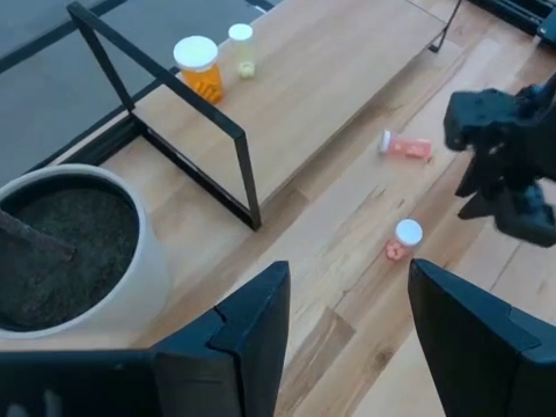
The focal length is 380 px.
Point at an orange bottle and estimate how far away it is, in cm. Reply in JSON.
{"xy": [197, 50], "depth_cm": 39.5}
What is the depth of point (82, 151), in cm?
44.2
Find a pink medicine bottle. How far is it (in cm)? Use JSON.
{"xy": [400, 145], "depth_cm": 49.9}
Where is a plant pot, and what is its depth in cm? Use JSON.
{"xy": [29, 297], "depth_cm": 27.4}
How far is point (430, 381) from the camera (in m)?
0.38
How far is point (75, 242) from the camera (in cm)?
29.4
